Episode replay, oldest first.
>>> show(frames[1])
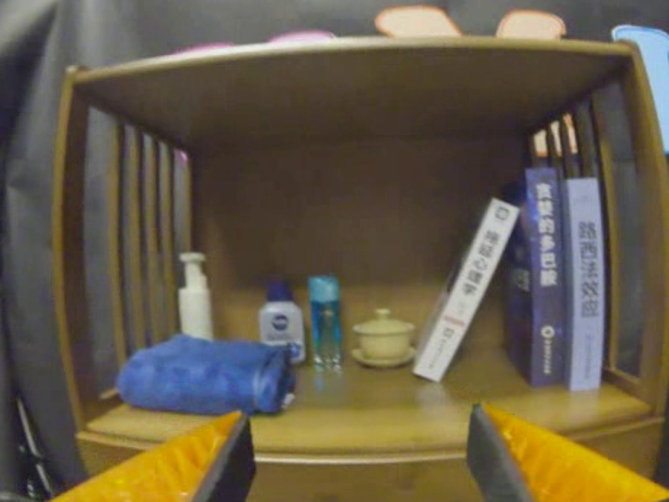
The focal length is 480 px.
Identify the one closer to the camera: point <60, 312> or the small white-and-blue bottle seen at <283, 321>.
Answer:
point <60, 312>
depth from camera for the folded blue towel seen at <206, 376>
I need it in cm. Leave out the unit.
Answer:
44.1
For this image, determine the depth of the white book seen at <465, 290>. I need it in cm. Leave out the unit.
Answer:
52.9
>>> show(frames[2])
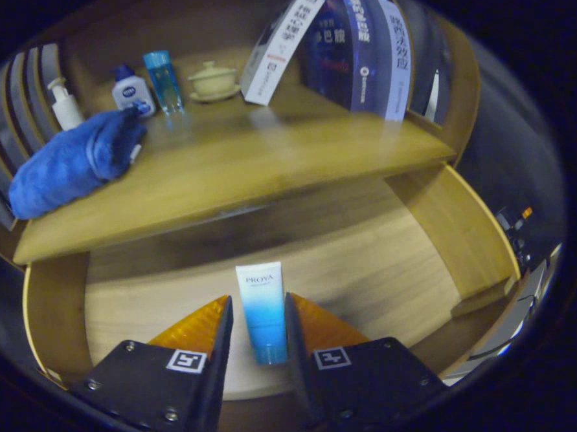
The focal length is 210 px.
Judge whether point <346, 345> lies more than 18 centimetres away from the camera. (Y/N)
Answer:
N
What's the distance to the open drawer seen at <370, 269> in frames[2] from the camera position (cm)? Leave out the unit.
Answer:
21.9
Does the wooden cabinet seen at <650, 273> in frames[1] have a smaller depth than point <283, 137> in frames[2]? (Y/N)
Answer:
N
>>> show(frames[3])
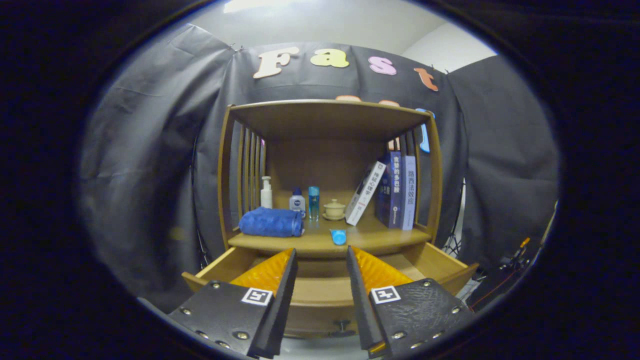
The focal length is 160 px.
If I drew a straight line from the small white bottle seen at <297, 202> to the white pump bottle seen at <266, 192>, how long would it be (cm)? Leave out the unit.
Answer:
12.5
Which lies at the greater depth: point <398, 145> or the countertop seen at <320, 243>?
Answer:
point <398, 145>
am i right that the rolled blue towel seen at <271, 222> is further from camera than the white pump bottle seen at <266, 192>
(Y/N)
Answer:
N
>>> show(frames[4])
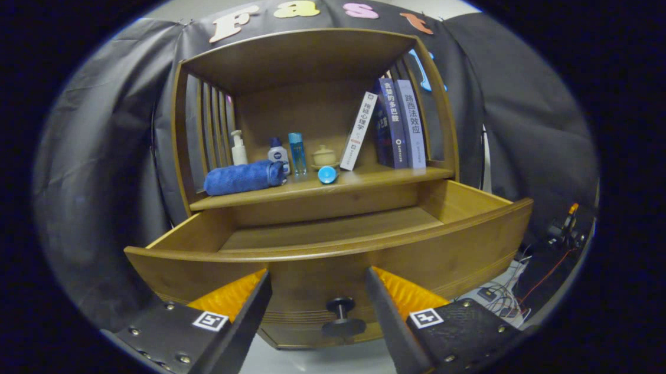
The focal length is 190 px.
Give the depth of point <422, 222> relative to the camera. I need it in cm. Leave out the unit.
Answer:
38.5
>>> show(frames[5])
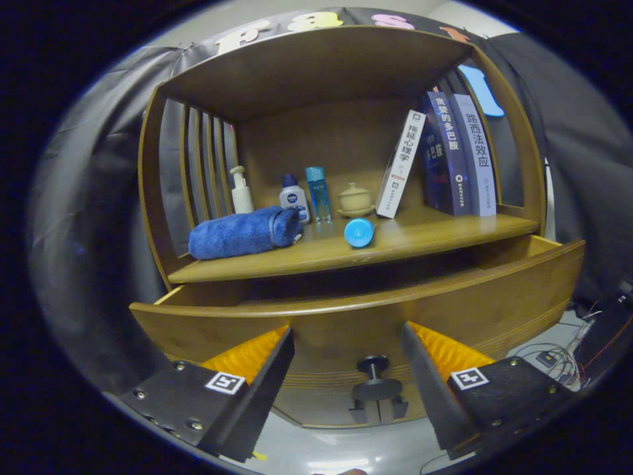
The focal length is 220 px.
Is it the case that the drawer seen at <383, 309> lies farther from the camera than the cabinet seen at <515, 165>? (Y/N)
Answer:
N
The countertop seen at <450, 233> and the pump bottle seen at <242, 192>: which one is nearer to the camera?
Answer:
countertop
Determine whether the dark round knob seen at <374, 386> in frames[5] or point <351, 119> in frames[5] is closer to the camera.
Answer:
dark round knob seen at <374, 386> in frames[5]
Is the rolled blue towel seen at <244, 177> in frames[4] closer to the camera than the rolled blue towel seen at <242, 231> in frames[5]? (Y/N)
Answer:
N
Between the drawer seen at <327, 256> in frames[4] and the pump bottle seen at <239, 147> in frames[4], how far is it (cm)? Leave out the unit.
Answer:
51.6
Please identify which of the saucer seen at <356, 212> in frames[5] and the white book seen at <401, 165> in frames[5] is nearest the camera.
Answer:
white book
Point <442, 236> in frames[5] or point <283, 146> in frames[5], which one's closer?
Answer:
point <442, 236> in frames[5]
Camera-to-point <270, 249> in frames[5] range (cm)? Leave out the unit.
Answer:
29.7
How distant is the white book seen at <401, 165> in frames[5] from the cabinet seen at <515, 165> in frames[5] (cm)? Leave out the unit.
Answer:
60.7
